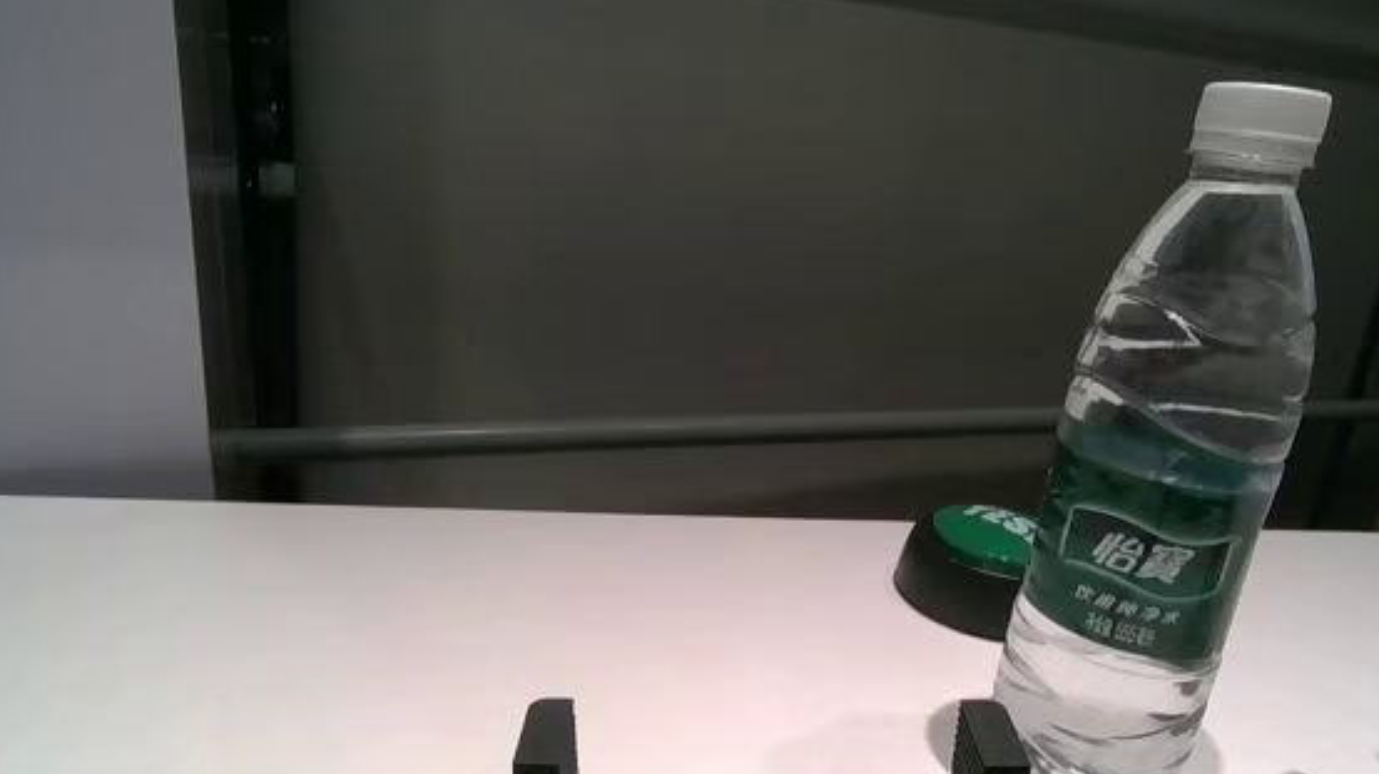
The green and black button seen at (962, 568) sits 0.426 meters from the camera.
